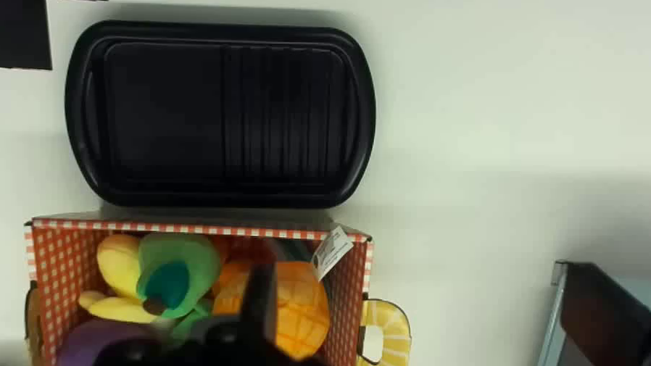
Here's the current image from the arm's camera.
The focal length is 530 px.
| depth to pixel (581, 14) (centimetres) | 47.2 |
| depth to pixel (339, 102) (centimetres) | 47.3 |
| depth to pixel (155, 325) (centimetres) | 45.6 |
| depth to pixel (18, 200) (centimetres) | 48.0 |
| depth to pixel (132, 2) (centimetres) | 44.7 |
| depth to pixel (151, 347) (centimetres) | 10.8 |
